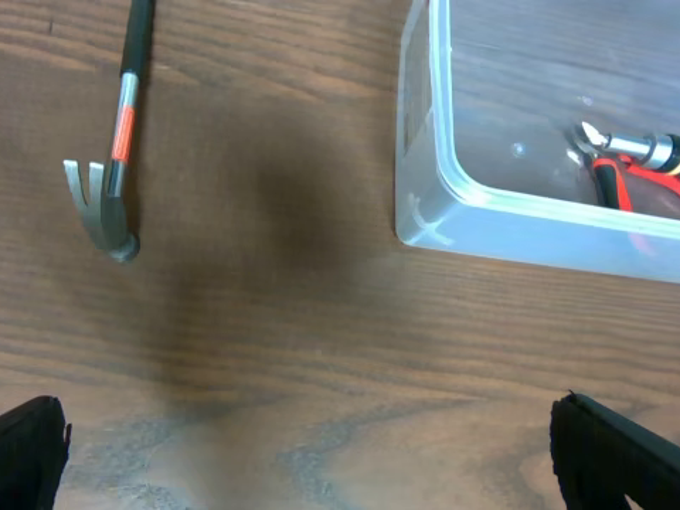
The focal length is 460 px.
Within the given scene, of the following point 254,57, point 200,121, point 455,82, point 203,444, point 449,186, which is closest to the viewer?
point 449,186

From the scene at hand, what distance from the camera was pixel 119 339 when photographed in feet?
0.761

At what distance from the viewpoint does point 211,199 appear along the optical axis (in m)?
0.264

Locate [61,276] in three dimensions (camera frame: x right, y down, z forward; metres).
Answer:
(-0.146, 0.012, 0.235)

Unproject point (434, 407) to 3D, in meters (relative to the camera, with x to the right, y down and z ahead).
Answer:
(0.052, 0.084, 0.255)

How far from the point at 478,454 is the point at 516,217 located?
13.6 cm

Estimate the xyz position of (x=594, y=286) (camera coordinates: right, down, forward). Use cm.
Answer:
(16.2, 2.0, 29.7)

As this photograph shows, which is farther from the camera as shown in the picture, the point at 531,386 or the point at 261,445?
the point at 531,386

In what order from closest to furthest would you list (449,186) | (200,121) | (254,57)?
(449,186) < (200,121) < (254,57)

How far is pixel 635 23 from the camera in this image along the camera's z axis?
14.88 inches

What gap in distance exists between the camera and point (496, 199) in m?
0.185

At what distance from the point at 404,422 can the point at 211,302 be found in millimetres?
123

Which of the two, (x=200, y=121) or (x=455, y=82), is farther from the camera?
(x=455, y=82)

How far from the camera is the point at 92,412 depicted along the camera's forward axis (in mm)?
220

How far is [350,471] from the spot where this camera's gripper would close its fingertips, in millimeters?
161

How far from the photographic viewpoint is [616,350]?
0.287 m

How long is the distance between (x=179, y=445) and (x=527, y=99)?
31.5 centimetres

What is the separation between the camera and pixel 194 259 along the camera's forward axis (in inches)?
9.91

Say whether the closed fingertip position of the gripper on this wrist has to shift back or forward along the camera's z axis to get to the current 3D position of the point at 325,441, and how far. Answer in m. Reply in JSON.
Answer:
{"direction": "forward", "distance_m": 0.143}

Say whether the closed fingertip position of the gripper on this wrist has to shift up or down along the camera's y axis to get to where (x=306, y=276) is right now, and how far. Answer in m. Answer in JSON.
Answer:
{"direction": "up", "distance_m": 0.021}

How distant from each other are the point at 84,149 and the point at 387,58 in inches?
8.02

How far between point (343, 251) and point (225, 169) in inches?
3.35

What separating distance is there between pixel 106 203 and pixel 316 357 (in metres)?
0.131

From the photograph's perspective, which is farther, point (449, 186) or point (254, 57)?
point (254, 57)

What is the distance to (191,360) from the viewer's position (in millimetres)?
236

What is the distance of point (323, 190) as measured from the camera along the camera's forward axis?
280 mm

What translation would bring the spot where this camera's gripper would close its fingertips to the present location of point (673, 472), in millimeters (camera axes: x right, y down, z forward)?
(50, -4, -31)
